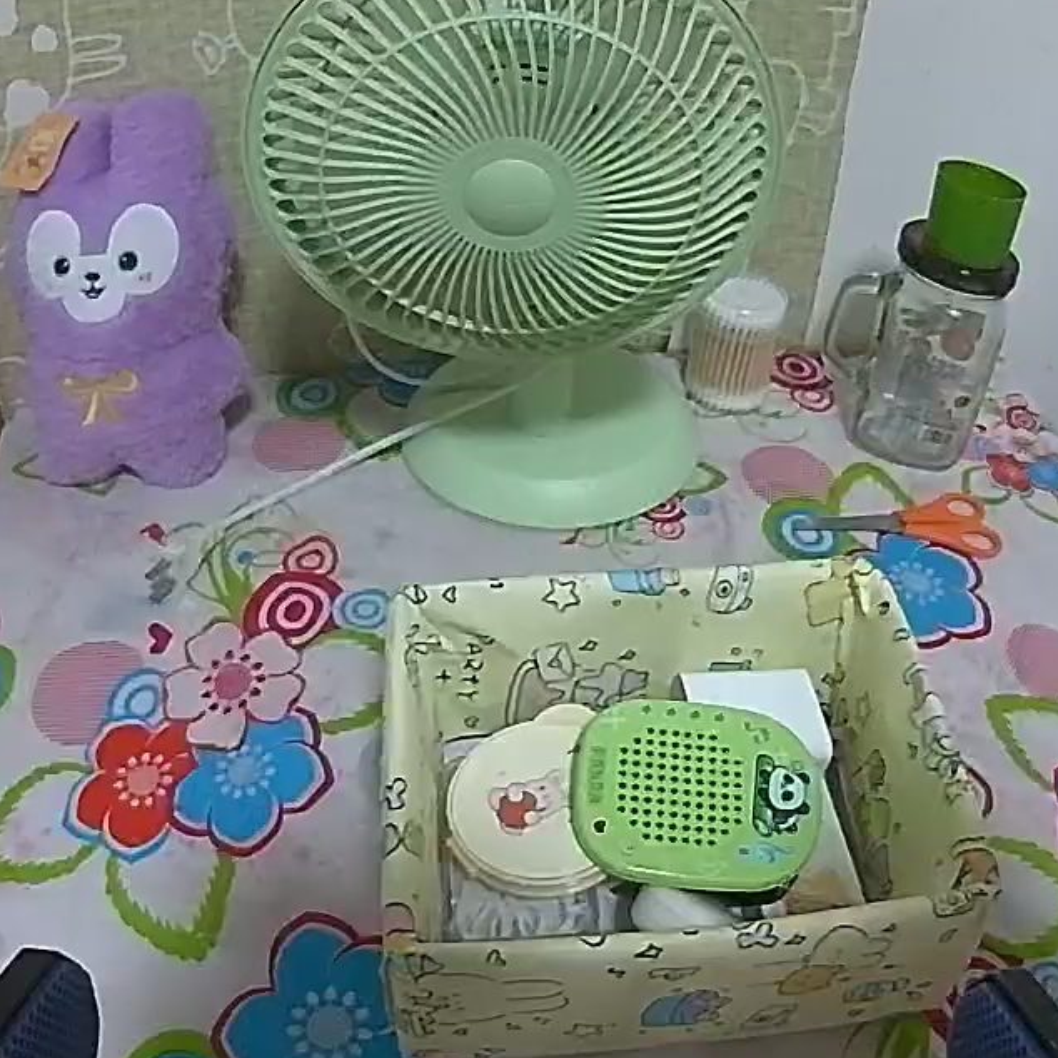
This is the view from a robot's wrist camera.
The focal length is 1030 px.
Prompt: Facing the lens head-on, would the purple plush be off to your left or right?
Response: right

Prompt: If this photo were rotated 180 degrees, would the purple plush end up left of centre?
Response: no

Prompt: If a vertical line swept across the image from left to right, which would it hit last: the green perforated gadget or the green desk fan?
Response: the green perforated gadget

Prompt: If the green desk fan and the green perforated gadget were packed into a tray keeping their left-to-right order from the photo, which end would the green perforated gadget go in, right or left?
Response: right

